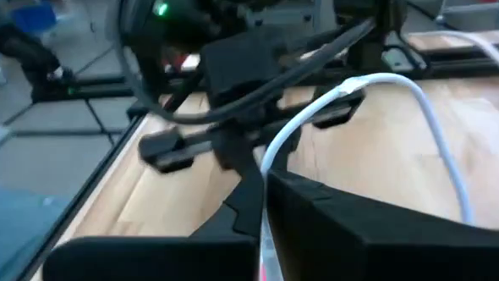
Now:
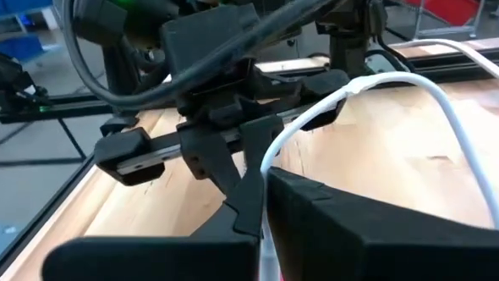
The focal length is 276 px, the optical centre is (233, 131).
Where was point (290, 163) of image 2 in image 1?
[304, 154]
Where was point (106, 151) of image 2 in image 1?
[147, 148]
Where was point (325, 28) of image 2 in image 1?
[344, 20]
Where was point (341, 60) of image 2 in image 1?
[357, 54]
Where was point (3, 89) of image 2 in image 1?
[35, 70]
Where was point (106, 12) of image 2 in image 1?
[149, 26]
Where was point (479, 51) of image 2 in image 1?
[496, 45]
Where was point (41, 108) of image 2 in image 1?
[70, 89]
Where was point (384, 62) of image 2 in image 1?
[401, 56]
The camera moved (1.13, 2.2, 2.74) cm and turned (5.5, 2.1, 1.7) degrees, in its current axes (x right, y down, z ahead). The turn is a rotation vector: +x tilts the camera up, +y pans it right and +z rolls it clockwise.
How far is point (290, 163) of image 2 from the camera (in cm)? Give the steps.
In image 1: (304, 154)
Lens distortion: small
Without the rotation = (304, 154) rotated by (-5.5, -2.1, -1.7) degrees = (295, 179)
Disparity in y = 179 − 163 = 16 px
Pixels from centre = 179 − 131 = 48 px
Depth = (focal length × move down − pixels from centre × move ahead) / disparity = (276 × 2.2 − 48 × 2.74) / 16 = (607.2 − 131.52) / 16 = 475.68 / 16 = 29.7 cm
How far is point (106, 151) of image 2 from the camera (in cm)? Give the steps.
In image 1: (147, 148)
Lens distortion: small
Without the rotation = (147, 148) rotated by (-5.5, -2.1, -1.7) degrees = (136, 178)
Disparity in x = 136 − 106 = 30 px
Pixels from centre = 136 − 233 = -97 px
Depth = (focal length × move right − pixels from centre × move ahead) / disparity = (276 × 1.13 − (-97) × 2.74) / 30 = (311.88 − (-265.78)) / 30 = 577.66 / 30 = 19.3 cm
